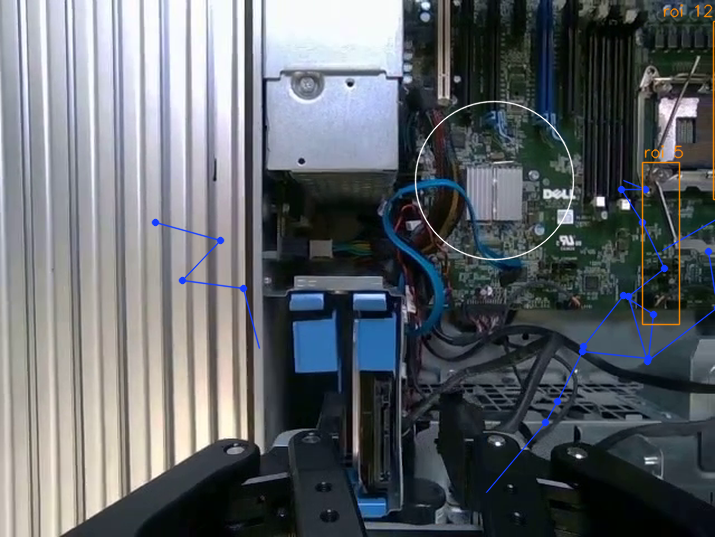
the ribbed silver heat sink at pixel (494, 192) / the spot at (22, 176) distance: 15 in
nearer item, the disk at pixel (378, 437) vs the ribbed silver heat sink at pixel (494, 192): The disk
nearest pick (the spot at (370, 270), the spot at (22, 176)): The spot at (370, 270)
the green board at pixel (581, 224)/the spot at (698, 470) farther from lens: The green board at pixel (581, 224)
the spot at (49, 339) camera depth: 15 in
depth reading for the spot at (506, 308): 14 in
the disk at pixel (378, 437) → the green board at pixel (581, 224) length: 10 in
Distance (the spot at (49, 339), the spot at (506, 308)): 15 in
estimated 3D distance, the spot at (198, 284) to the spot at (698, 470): 15 in
